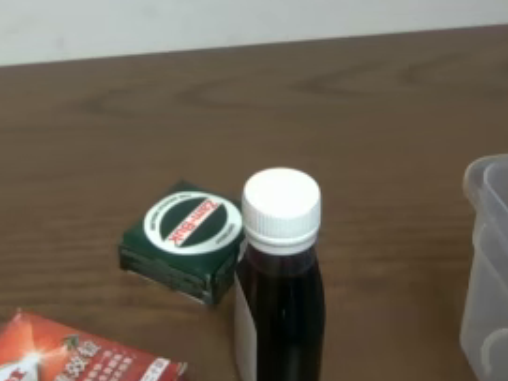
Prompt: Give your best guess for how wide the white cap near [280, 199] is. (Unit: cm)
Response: 2.8

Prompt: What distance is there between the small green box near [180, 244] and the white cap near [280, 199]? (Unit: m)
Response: 0.124

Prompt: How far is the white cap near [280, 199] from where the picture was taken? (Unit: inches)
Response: 8.9

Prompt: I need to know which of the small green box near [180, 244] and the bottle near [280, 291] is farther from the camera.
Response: small green box

